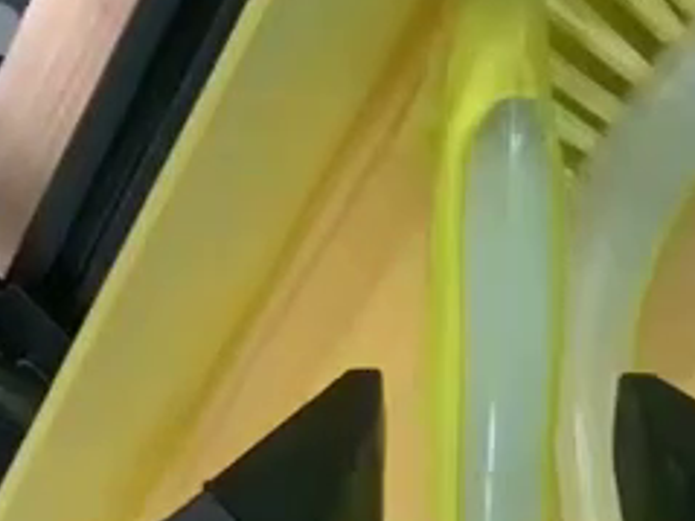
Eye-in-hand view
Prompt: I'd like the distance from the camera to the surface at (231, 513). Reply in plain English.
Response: It's roughly 7.1 centimeters from the lens.

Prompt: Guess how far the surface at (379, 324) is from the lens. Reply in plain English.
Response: That's 17.2 centimeters.

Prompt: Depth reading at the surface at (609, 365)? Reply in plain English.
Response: I'd say 14.9 centimeters.

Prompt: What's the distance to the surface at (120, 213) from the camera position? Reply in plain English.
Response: Its depth is about 17.0 centimeters.

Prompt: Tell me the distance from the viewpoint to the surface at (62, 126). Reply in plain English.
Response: Approximately 17.5 centimeters.

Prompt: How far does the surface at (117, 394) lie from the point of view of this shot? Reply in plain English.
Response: Roughly 14.7 centimeters from the viewpoint.

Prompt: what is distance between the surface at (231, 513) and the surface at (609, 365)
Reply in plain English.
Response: Close to 9.3 centimeters.

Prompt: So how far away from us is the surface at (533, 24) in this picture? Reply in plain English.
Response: 13.1 centimeters or so.

